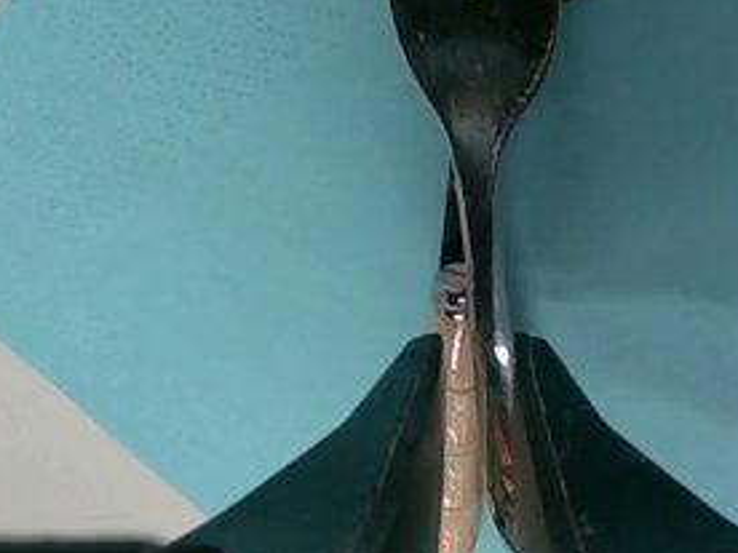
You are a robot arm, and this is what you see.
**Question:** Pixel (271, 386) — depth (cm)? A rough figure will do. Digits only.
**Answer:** 21

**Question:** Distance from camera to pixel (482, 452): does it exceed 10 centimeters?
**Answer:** Yes

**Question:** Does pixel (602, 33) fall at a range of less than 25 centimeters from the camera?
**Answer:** Yes

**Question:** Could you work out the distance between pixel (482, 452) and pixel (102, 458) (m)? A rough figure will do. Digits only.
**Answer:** 0.11

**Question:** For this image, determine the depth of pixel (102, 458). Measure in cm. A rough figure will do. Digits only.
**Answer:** 25

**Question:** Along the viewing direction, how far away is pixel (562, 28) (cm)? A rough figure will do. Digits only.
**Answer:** 13

